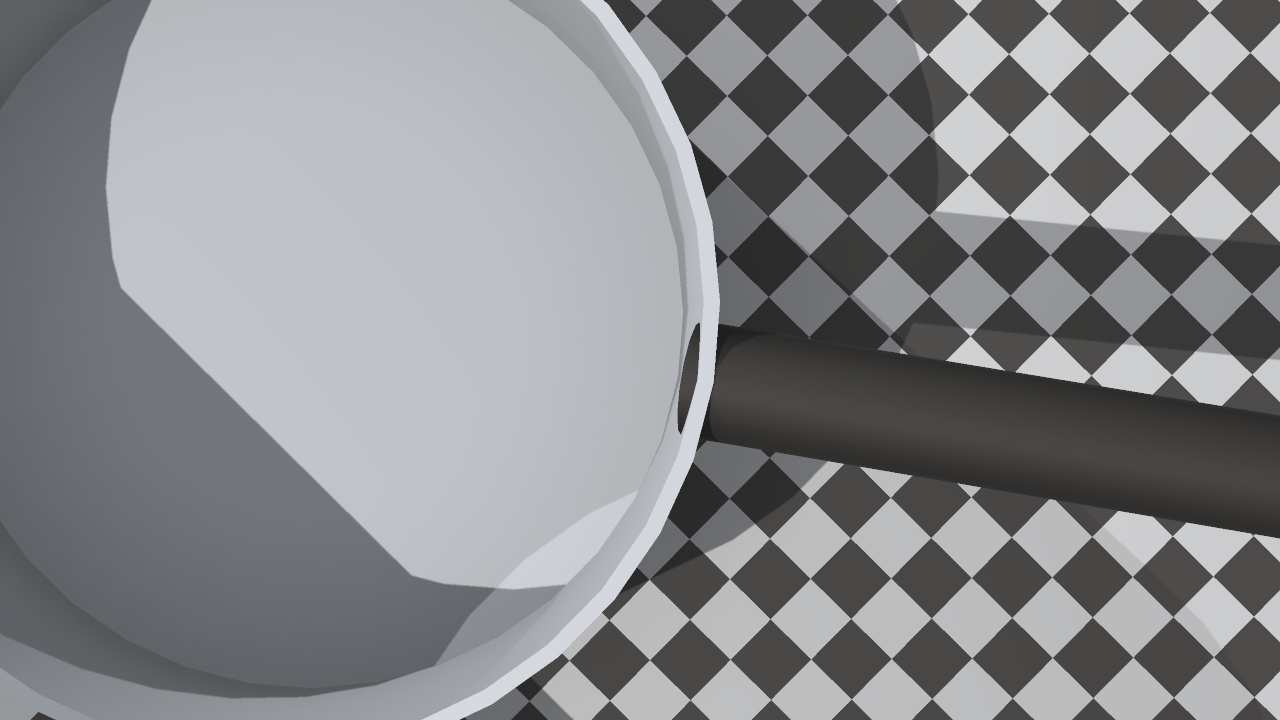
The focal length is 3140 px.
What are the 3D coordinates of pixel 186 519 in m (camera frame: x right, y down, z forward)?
(-0.097, 0.034, 0.669)

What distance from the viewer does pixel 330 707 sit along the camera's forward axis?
2.077 ft

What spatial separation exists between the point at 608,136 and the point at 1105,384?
0.12 meters

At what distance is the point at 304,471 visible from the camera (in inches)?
26.33

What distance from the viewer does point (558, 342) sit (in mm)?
669

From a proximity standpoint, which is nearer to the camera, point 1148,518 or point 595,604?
point 595,604

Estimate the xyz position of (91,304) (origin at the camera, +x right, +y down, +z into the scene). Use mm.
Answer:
(-117, -12, 669)

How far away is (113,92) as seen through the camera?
0.67 meters

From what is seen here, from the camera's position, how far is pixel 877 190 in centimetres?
67.3

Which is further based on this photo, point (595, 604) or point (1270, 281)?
point (1270, 281)

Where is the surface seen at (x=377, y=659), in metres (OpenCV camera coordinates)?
(-0.056, 0.064, 0.669)

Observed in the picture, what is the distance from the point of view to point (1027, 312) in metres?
0.67

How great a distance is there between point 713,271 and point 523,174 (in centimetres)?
10.2

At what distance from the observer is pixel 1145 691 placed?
26.48 inches

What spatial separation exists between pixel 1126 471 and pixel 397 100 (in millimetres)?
190

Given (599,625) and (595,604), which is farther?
(599,625)

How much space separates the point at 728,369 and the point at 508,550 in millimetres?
108

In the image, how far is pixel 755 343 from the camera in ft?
1.91

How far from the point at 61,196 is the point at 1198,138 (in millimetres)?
243

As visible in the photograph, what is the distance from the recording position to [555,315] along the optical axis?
0.67 metres

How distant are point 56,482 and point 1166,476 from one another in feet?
0.80
